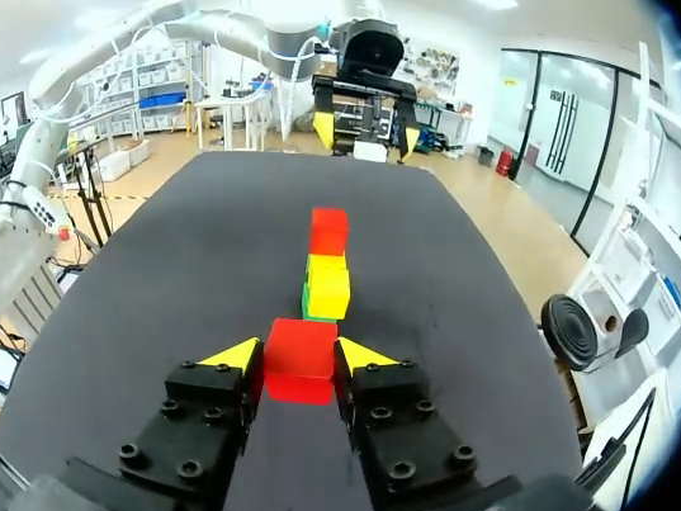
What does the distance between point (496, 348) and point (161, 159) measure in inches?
134.57

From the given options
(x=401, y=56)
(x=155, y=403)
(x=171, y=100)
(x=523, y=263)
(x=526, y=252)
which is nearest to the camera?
(x=155, y=403)

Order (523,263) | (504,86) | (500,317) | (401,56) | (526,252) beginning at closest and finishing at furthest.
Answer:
(401,56)
(500,317)
(523,263)
(526,252)
(504,86)

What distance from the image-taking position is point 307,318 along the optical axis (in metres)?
0.232

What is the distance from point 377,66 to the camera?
26.8 cm

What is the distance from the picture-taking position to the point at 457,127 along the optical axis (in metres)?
4.015

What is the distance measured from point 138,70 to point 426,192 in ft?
16.238

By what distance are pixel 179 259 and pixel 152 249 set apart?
56mm

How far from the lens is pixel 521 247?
6.713ft

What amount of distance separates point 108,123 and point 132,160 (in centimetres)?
141.2

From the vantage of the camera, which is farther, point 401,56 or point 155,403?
point 401,56

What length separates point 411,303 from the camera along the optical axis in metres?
0.327

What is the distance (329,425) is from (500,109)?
5476 millimetres

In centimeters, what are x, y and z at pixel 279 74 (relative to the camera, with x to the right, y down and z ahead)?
(-10.7, -34.8, 41.9)

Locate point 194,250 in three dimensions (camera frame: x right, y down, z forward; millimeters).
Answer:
(-206, -6, 341)

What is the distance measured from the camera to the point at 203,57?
293.0 cm

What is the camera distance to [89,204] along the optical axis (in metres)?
1.005

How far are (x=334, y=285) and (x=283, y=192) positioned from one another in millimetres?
354

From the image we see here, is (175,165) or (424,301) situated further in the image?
(175,165)

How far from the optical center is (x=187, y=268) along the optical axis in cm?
31.2

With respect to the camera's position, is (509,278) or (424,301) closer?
(424,301)

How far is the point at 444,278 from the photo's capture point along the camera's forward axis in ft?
1.227

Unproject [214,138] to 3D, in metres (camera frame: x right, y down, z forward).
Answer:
(-1.680, -1.600, 3.117)
